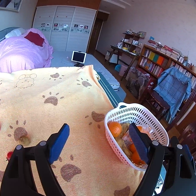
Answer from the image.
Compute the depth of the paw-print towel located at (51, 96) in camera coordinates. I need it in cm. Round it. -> 28
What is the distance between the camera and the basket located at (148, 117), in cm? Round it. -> 25
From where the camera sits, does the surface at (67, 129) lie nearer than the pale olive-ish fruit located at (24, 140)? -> yes
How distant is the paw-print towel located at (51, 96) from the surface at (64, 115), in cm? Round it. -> 9
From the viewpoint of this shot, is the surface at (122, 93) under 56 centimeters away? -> no
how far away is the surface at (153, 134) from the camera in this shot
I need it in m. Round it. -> 0.23
